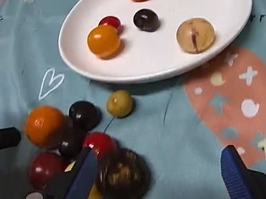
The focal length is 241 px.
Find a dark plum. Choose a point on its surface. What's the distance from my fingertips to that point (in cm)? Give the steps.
Where the fingertips would meet: pixel (162, 155), depth ≈ 12.9 cm
Dark plum: pixel (146, 20), depth ≈ 28.8 cm
Forward = object depth - fingertip depth = 28.8 - 12.9 = 15.9 cm
Right of the fingertips ≈ -1.8 cm
Down from the fingertips ≈ -12.2 cm
Distance = √(forward² + right² + down²) = √(15.9² + (-1.8)² + (-12.2)²) = 20.1 cm
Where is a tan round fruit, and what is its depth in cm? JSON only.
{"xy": [195, 35], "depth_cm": 23.8}
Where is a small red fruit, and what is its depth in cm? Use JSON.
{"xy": [110, 22], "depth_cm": 29.8}
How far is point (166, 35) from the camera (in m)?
0.290
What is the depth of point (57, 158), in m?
0.201
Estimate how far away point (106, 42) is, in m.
0.270
